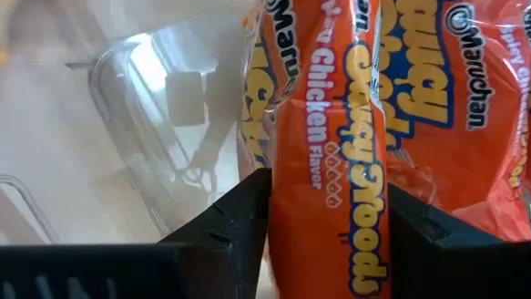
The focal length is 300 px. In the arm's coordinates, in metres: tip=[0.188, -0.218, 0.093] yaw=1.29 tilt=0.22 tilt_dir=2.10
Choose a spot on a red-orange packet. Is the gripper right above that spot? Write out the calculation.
Red-orange packet: pixel (332, 154)
Spot straight below the gripper: (316, 184)
Error right in the picture ≈ -0.005 m (measured parallel to the ground, though from here the point appears right of the landing spot)
Error up in the picture ≈ 0.020 m
Picture right, in the arm's axes = (cos(yaw), sin(yaw)) = (cos(1.29), sin(1.29)) = (0.277, 0.961)
Picture up, in the arm's axes = (-sin(yaw), cos(yaw)) = (-0.961, 0.277)
Move = error right × picture right + error up × picture up = -0.005 × (0.277, 0.961) + 0.020 × (-0.961, 0.277) = (-0.021, 0.001) m
Target = tip + move = (0.188, -0.218) + (-0.021, 0.001) = (0.167, -0.217) m
Distance to move = √((-0.021)² + 0.001²) = 0.021 m
Lined up (within 0.02 m)? 0.021 ≥ 0.02, so no
